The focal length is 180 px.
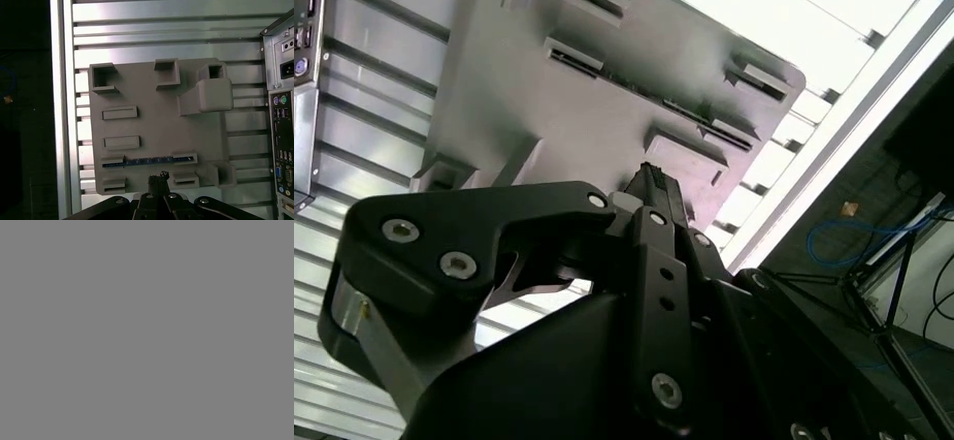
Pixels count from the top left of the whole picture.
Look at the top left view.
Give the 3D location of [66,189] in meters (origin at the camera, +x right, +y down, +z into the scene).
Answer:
(-0.129, 0.126, 0.294)

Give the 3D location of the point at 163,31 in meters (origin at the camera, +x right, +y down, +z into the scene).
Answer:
(0.028, -0.137, 0.305)

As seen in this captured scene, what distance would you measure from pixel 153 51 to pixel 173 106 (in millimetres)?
98

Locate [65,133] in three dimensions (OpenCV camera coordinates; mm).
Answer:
(-134, 35, 300)

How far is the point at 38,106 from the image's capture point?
109.0cm

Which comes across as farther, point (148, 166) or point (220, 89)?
point (148, 166)

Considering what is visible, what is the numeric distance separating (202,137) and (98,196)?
19.4 cm

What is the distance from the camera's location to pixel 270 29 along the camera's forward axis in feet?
0.926

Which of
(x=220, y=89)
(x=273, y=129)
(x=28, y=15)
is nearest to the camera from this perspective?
(x=220, y=89)

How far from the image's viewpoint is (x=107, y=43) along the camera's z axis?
0.995 feet

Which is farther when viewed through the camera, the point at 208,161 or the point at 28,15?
the point at 28,15

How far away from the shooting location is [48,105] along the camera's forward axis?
1090mm

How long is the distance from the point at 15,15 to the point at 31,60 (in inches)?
12.28

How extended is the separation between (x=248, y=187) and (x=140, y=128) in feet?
0.669

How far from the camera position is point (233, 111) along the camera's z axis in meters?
0.305

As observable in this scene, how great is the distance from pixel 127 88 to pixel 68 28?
144 millimetres

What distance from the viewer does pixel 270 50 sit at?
297 mm

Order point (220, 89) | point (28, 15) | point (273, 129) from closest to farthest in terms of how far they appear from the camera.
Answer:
point (220, 89), point (273, 129), point (28, 15)

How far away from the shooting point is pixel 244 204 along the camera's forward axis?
29.9 centimetres

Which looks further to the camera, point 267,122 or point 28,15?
point 28,15

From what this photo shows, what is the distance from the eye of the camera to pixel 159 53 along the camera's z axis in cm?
30.3

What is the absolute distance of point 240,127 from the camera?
30.3 cm

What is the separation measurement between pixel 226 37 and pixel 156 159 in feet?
0.772
